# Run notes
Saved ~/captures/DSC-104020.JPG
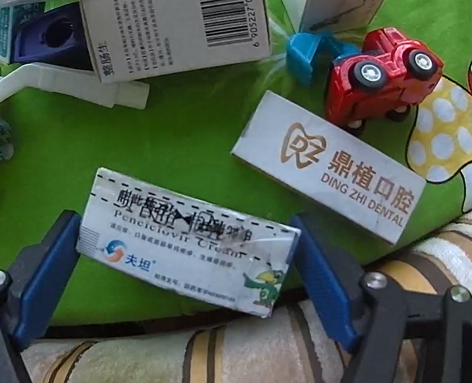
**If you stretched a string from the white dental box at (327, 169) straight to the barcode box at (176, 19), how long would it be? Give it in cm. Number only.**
7.8

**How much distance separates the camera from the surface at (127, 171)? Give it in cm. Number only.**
13.9

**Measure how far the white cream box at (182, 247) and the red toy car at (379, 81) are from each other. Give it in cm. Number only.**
8.9

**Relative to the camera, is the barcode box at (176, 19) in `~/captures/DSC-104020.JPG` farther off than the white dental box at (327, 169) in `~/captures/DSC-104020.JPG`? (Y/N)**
N.

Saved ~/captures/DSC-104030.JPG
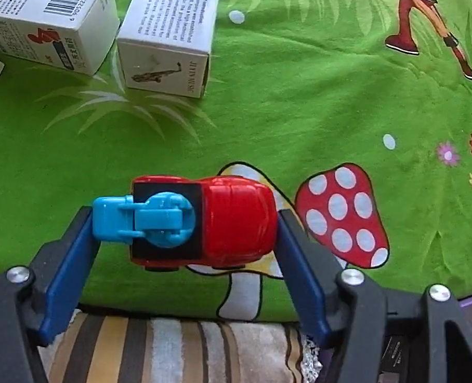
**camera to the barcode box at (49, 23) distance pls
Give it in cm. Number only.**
10.8

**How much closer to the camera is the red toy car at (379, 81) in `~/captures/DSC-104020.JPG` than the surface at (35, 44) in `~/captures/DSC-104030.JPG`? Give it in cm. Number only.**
2.1

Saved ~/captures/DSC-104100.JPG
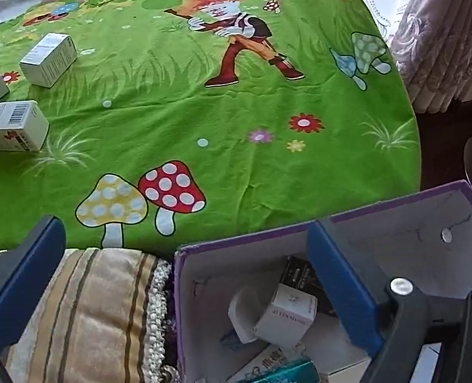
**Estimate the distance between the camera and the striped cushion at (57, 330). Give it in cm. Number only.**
15.0

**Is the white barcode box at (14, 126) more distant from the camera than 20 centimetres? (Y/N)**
Y.

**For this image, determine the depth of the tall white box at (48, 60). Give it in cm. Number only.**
31.4

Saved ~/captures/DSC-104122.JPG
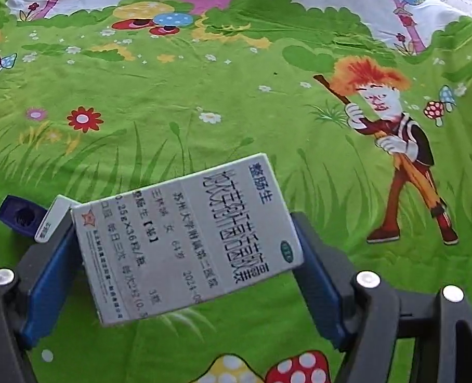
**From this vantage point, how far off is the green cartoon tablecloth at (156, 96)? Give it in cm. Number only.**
31.3

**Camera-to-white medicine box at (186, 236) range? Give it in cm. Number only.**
9.5

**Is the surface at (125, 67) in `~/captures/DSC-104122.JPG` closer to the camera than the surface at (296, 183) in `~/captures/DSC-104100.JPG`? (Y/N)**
N.

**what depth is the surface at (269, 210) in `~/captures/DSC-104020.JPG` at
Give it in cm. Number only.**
13.6

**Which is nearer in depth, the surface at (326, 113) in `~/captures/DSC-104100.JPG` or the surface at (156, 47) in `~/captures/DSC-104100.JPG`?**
surface at (326, 113) in `~/captures/DSC-104100.JPG`

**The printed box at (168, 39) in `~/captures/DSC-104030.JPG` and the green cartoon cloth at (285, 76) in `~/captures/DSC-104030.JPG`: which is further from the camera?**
green cartoon cloth

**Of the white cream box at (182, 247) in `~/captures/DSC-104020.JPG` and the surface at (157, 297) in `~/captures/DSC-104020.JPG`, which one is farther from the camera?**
surface at (157, 297) in `~/captures/DSC-104020.JPG`

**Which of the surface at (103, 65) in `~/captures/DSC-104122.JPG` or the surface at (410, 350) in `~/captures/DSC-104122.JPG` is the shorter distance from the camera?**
surface at (410, 350) in `~/captures/DSC-104122.JPG`

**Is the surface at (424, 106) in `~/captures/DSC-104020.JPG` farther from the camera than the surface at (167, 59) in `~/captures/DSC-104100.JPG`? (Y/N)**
N.

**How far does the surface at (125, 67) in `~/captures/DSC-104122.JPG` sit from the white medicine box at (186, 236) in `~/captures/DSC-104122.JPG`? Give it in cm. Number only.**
30.2

